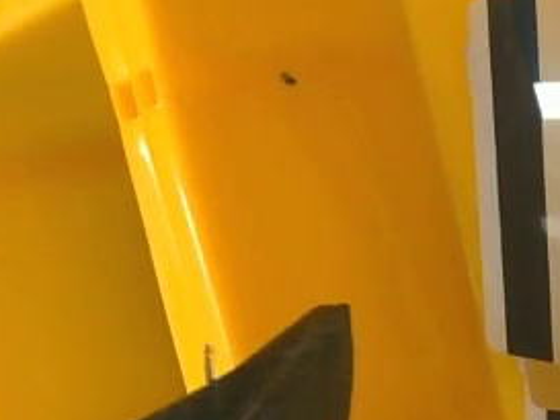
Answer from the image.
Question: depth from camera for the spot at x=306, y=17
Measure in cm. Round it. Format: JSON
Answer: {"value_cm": 20}

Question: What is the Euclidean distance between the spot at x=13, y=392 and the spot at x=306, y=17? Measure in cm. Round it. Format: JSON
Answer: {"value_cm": 14}

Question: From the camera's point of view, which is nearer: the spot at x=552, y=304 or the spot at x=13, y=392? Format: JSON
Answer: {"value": "spot at x=552, y=304"}

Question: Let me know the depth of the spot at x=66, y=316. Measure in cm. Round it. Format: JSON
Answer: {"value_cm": 29}

